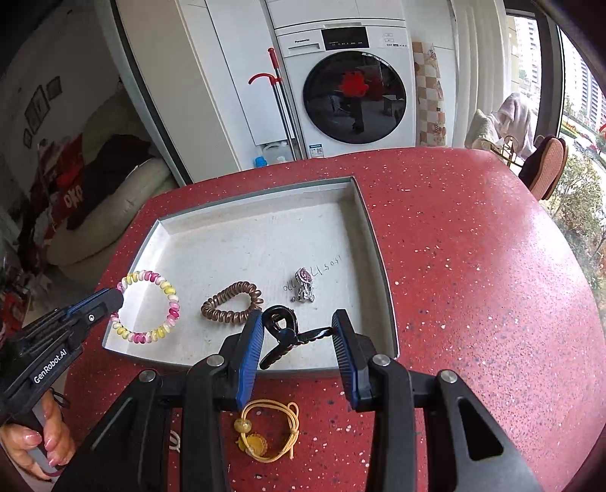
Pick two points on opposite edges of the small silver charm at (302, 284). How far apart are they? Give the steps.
Physical span ≈ 3.1 cm
Opposite edges: (302, 267), (302, 301)
Span in pixels = 301 - 267 = 34 px
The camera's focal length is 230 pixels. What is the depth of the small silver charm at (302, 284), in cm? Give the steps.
Distance = focal length * physical span / span in pixels = 230 * 3.1 / 34 = 21.0 cm
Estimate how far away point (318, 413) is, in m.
0.146
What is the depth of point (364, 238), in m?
0.229
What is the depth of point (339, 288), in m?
0.206
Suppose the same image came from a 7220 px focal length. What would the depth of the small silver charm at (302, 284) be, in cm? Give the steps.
Distance = focal length * physical span / span in pixels = 7220 * 3.1 / 34 = 658.3 cm
